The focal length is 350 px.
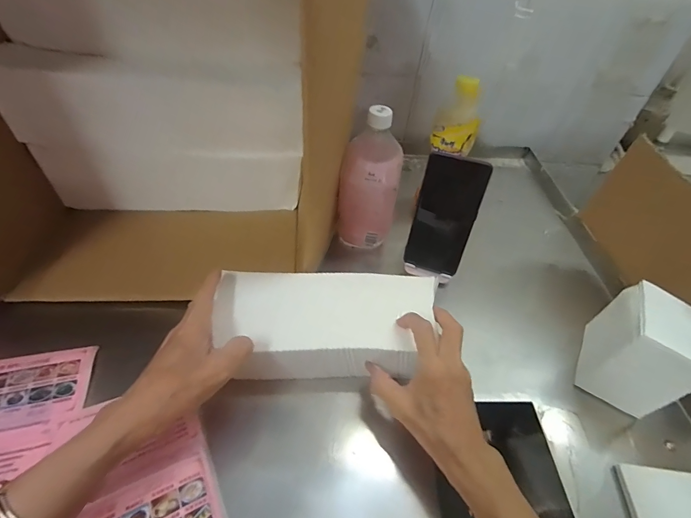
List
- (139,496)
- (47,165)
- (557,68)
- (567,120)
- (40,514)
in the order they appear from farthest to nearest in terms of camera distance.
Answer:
(567,120) > (557,68) > (47,165) > (139,496) > (40,514)

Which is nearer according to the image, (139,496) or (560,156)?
(139,496)

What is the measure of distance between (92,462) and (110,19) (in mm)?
531

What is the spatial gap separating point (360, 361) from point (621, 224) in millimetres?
413

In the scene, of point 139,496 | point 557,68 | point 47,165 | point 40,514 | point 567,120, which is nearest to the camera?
point 40,514

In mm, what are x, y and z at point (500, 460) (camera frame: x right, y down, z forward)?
(136, 176, 310)

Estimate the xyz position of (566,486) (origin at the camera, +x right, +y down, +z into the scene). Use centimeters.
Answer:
(21.6, 22.2, 34.5)

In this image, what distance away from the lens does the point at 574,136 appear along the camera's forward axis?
713 millimetres

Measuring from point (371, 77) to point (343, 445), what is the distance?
0.600m

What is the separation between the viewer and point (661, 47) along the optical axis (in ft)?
1.952

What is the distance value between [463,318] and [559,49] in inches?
20.06

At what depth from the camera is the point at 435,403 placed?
0.315 meters

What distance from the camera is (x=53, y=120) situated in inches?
18.36

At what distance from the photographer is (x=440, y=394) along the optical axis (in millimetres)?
320

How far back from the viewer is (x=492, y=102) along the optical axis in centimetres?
65.7

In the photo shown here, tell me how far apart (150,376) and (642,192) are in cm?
59.7

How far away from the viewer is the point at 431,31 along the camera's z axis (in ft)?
1.922

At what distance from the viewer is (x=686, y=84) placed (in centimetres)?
113.4

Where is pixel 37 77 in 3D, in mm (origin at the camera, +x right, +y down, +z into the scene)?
(-372, -219, 424)

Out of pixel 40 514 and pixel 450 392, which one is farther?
pixel 450 392

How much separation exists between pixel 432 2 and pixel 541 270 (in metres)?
0.458

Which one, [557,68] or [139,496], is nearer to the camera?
[139,496]

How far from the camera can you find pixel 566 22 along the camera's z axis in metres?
0.576
